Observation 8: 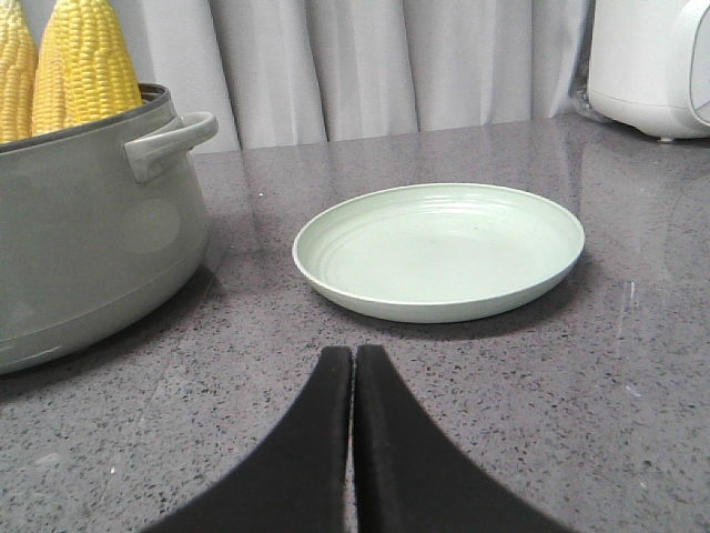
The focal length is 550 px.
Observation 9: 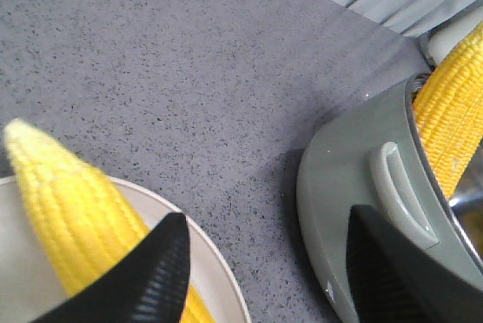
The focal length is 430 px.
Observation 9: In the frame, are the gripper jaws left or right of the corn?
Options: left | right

left

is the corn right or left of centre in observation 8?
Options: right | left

left

